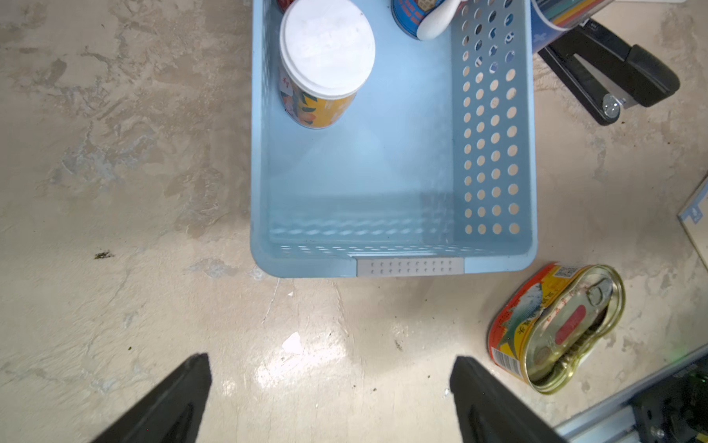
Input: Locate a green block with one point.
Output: Green block not found
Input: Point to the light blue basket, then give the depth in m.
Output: 493,155, 0.25 m
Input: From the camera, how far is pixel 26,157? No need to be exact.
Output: Approximately 0.18 m
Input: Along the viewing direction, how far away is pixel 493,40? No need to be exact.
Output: Approximately 0.25 m
